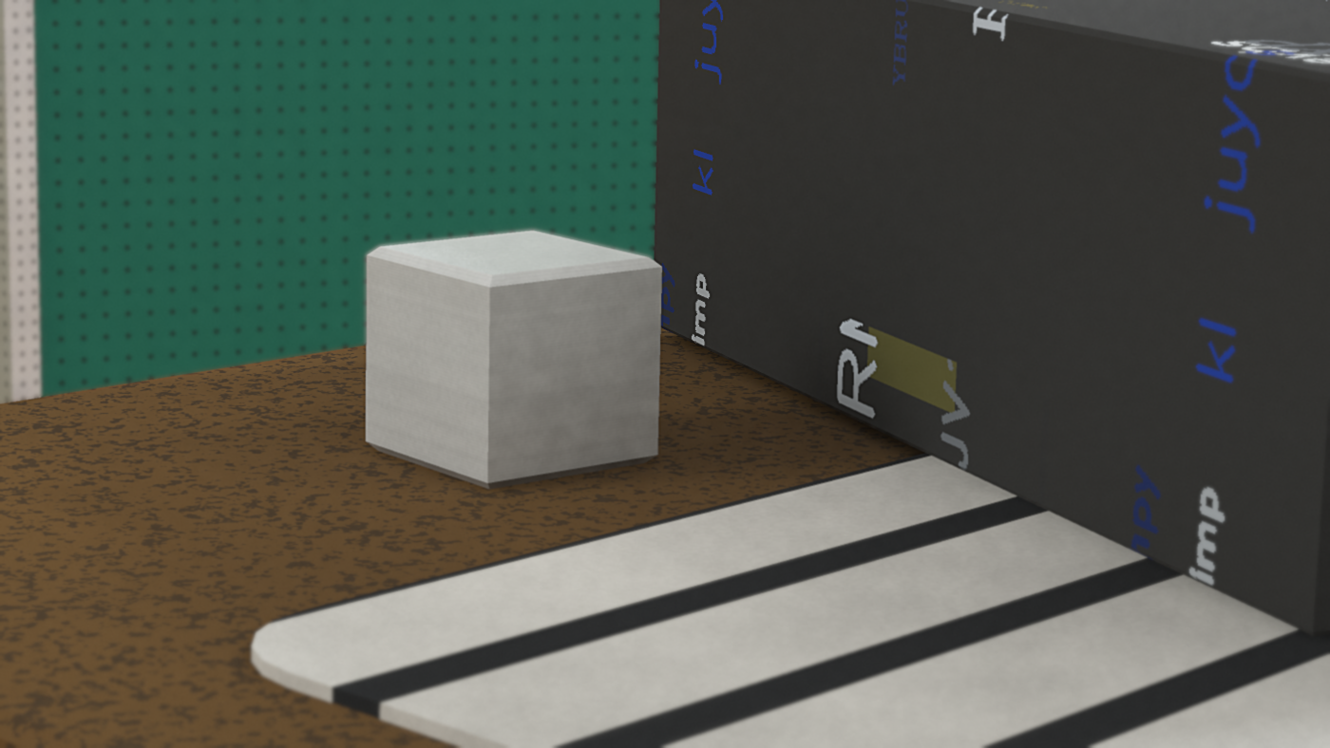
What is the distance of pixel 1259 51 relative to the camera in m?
0.35

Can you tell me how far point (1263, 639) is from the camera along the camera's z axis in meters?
0.34

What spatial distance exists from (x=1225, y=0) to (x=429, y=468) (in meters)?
0.12

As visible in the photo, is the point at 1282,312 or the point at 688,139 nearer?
the point at 1282,312

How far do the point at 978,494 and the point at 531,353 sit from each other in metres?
0.06

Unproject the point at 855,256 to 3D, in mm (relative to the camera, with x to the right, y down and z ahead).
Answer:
(27, -17, 435)

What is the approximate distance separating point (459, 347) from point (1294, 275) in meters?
0.12

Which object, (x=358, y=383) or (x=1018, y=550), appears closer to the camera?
(x=1018, y=550)

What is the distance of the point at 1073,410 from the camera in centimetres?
38.2

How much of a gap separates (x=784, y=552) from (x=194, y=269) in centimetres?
299.1

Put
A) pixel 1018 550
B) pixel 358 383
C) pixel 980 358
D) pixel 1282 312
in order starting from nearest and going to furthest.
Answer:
pixel 1282 312 < pixel 1018 550 < pixel 980 358 < pixel 358 383

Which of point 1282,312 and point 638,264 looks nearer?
point 1282,312

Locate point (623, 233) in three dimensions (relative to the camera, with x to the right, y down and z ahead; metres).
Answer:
(-0.047, -0.159, 3.482)

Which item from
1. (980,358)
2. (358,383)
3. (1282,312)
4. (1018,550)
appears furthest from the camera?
(358,383)

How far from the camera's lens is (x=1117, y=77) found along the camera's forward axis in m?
0.37

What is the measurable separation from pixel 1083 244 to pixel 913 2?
5.3 cm

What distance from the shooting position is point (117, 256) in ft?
10.76

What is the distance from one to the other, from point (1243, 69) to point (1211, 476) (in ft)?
0.15

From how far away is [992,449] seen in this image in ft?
1.32

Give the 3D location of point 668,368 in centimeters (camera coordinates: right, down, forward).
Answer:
(0.1, -0.1, 48.0)

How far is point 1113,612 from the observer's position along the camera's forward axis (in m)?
0.35

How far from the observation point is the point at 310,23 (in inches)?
130.02

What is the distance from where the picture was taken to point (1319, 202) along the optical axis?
13.08 inches
